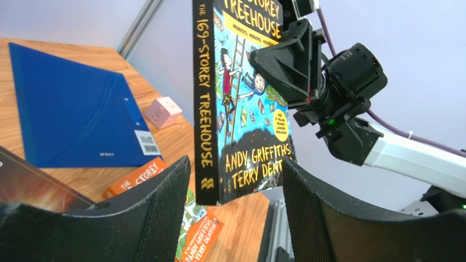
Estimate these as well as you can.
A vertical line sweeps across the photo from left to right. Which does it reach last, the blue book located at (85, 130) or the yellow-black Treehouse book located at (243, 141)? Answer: the yellow-black Treehouse book
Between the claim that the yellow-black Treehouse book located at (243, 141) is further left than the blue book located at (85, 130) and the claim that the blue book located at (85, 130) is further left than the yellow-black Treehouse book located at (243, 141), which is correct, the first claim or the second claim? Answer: the second claim
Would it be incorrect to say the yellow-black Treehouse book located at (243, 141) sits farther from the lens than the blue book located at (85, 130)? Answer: yes
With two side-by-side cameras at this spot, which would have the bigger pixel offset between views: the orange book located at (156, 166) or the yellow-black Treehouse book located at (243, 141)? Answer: the yellow-black Treehouse book
